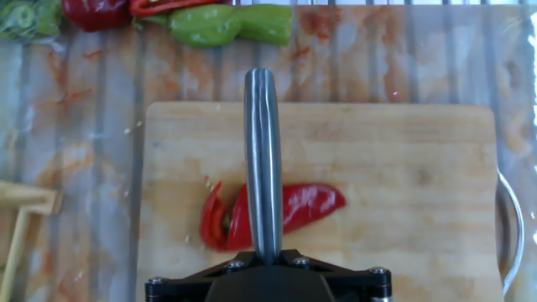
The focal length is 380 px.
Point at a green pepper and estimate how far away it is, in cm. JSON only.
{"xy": [204, 26], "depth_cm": 37.6}
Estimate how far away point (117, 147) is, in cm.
39.1
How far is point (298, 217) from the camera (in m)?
0.348
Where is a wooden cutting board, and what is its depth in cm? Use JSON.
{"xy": [405, 155], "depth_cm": 36.9}
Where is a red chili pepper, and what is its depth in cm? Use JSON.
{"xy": [312, 200], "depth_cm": 35.2}
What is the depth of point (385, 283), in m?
0.125
